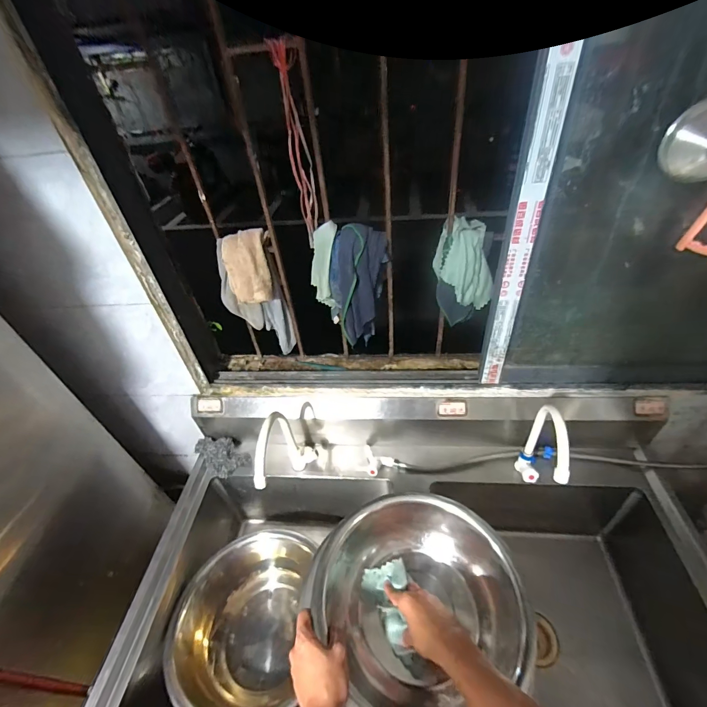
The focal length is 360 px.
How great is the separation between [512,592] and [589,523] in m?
0.58

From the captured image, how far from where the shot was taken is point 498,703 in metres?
0.39

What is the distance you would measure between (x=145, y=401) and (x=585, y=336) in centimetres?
117.9

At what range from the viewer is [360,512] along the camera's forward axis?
67.0cm

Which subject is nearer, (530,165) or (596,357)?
(530,165)

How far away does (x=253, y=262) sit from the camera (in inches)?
32.34

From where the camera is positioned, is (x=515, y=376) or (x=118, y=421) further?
(x=118, y=421)

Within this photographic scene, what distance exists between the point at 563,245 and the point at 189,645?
3.799 ft

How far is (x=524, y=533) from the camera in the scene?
3.554ft

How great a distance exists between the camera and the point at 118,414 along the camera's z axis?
1.02m

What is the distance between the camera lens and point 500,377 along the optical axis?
0.88m

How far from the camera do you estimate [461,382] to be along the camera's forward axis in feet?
3.00

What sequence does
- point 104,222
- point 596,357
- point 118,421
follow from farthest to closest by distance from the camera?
point 118,421 > point 596,357 > point 104,222

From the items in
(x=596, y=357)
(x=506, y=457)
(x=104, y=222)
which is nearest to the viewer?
(x=104, y=222)

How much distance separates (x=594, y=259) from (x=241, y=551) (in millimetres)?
1010

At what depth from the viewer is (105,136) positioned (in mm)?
673

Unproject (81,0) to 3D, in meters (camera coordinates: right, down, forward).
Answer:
(-0.466, -0.606, 0.617)

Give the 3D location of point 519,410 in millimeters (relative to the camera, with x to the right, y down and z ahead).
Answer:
(436, 149, 945)

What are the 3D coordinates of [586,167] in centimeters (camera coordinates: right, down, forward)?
(37.8, -30.1, 58.2)

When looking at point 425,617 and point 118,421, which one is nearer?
point 425,617

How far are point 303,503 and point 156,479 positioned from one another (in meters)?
0.50

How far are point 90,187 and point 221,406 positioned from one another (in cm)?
56.5

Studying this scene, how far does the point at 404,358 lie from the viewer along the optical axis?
3.379 ft
